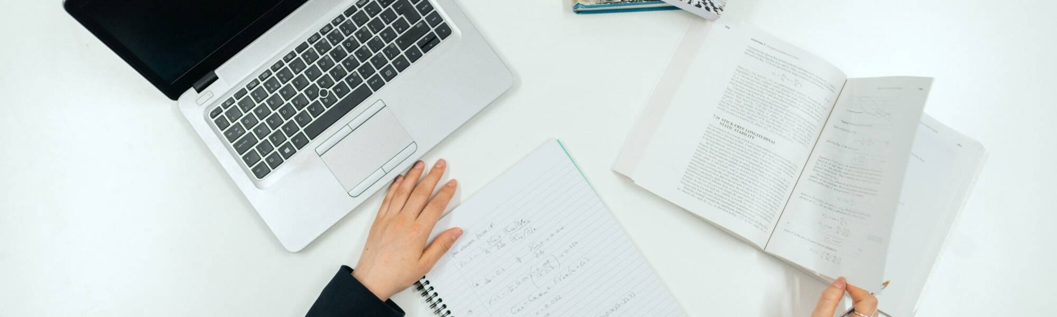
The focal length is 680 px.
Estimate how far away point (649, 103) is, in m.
0.83
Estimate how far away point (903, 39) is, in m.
0.87
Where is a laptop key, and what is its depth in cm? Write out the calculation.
Position in the image: (337, 111)
Endpoints: (306, 134), (368, 87)
Span in pixels = sqrt((368 - 306)**2 + (134 - 87)**2) = 78 px
True span ~ 8.7 cm
Distance = focal length * true span / span in pixels = 680 * 8.7 / 78 = 75.8 cm
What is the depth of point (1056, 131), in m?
0.89
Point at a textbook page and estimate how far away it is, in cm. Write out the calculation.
Position in the image: (740, 129)
Endpoints: (691, 211), (788, 44)
Span in pixels = sqrt((788 - 691)**2 + (211 - 44)**2) = 193 px
True span ~ 23.2 cm
Distance = focal length * true span / span in pixels = 680 * 23.2 / 193 = 81.7 cm
